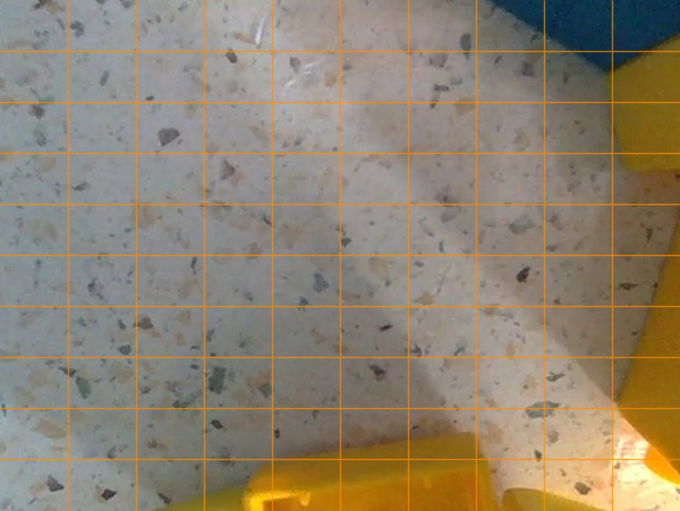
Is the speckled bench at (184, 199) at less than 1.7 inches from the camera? No
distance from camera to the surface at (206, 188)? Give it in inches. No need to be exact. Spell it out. Three inches
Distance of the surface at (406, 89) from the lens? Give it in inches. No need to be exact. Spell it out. Three inches
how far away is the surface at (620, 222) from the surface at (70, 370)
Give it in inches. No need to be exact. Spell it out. Three inches
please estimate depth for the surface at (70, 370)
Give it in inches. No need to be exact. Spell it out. Four inches
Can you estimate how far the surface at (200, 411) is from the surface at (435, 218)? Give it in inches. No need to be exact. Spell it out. Two inches
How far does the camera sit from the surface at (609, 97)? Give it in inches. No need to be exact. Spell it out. Three inches
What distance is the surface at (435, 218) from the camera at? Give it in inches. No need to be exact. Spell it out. Three inches
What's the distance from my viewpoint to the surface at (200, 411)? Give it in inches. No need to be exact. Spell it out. Four inches
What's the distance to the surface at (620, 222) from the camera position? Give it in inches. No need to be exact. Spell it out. Three inches
